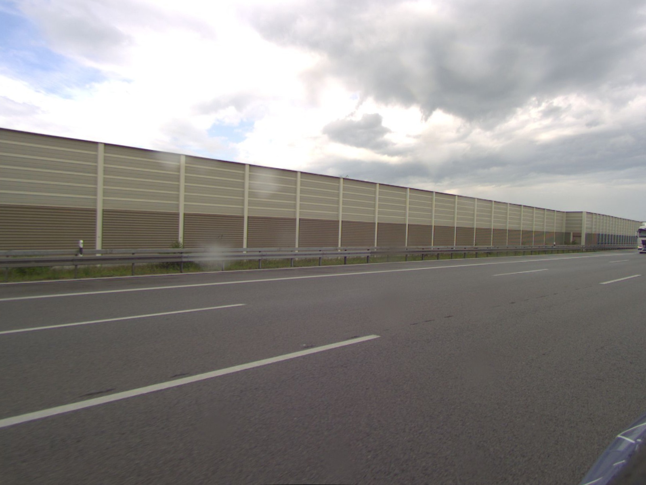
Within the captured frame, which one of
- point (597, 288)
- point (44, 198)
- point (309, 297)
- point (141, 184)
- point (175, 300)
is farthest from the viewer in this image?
point (141, 184)

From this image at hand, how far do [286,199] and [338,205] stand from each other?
4.76m

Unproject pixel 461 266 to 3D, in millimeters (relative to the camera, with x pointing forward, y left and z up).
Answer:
(21897, -7430, -1212)

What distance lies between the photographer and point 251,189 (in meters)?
24.2

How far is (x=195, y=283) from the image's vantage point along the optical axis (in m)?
12.6

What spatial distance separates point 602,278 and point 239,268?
15.1m

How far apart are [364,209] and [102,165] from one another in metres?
18.5

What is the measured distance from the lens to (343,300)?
9.33 m

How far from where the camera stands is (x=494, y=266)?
2119cm

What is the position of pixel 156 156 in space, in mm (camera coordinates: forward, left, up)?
(20312, 8620, 4268)

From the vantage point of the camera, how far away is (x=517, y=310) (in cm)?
845

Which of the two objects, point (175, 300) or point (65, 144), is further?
point (65, 144)

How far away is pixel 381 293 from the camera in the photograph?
1075 cm

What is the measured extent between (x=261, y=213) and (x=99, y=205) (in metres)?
9.15

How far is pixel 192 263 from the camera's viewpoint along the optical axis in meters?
20.3

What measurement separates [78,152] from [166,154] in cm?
411

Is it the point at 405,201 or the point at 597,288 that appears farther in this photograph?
the point at 405,201

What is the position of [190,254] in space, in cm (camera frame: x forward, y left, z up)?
(2004, 671, -55)

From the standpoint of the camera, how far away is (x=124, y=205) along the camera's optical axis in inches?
764

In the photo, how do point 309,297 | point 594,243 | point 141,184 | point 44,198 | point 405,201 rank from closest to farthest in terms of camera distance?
point 309,297
point 44,198
point 141,184
point 405,201
point 594,243

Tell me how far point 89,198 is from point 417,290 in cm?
1560

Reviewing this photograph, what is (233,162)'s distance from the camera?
23.3 m

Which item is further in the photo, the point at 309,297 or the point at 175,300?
the point at 309,297
